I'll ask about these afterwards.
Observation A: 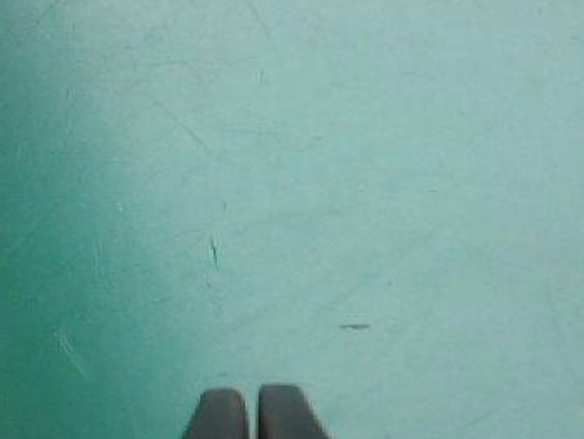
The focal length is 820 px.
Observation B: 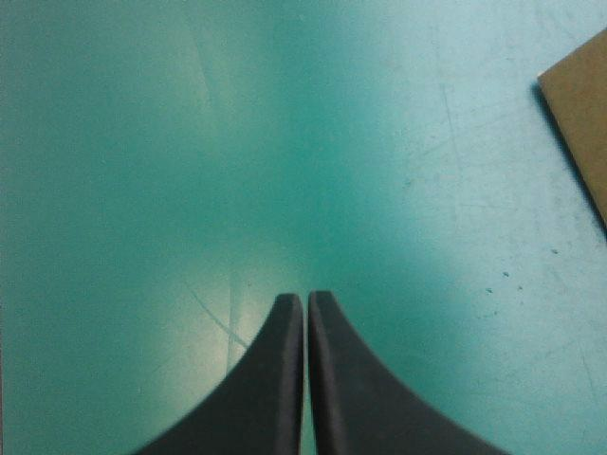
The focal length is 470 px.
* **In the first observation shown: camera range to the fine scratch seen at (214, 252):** 26 cm
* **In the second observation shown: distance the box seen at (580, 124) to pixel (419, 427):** 25 cm
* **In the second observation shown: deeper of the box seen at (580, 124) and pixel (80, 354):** Pixel (80, 354)
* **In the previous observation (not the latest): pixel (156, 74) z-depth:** 29 cm
